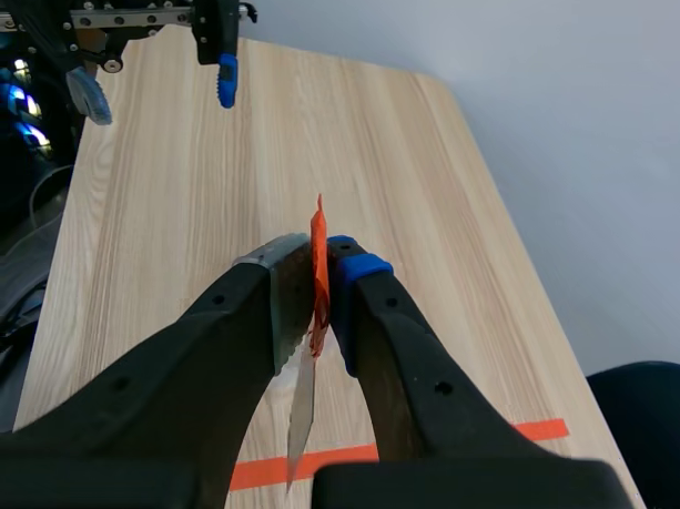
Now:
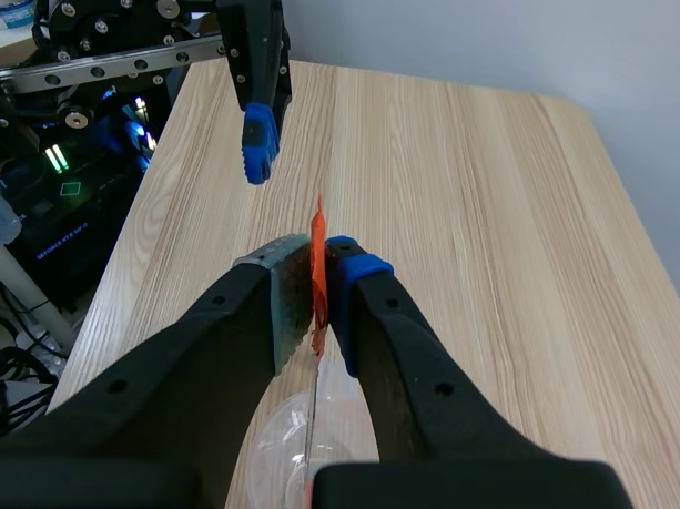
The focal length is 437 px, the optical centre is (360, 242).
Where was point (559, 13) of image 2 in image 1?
[428, 8]
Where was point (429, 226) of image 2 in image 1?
[337, 173]
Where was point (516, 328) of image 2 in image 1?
[405, 244]
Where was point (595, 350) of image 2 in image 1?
[458, 258]
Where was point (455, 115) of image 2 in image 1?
[350, 87]
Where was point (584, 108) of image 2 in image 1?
[448, 85]
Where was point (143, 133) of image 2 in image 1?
[23, 97]
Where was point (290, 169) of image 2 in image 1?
[217, 126]
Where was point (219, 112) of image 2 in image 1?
[144, 75]
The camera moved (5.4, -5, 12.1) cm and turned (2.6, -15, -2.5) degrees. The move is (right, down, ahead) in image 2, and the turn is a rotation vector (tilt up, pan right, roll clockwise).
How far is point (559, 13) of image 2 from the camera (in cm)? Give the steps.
Match in image 1: (428, 8)
Lens distortion: small
Corrected for the turn = (428, 8) rotated by (-2.6, 15, 2.5) degrees = (561, 21)
Disparity in y = 21 - 13 = 8 px, too small to triangulate
Estimated depth ~ 62.1 cm
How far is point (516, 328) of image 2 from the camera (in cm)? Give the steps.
Match in image 1: (405, 244)
Lens distortion: small
Corrected for the turn = (405, 244) rotated by (-2.6, 15, 2.5) degrees = (526, 269)
Disparity in y = 269 - 328 = -59 px
Pixels from centre = 269 - 242 = 27 px
Depth = (focal length * move down - pixels from centre * move ahead) / disparity = (437 * (-5) - 27 * 12.1) / (-59) = (-2185 - 326.7) / (-59) = -2511.7 / (-59) = 42.6 cm
